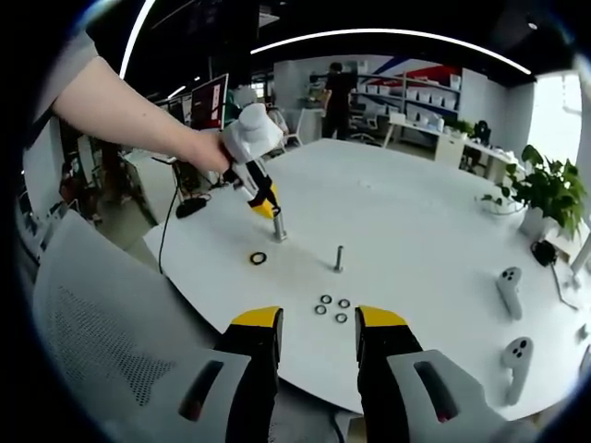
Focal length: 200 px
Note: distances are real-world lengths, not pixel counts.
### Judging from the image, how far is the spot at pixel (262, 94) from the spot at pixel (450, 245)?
Approx. 18.7 feet.

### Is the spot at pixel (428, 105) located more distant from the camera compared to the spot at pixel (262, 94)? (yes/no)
No.

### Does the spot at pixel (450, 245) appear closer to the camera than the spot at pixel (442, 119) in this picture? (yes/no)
Yes.

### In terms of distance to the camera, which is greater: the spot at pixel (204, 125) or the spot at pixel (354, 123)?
The spot at pixel (354, 123).

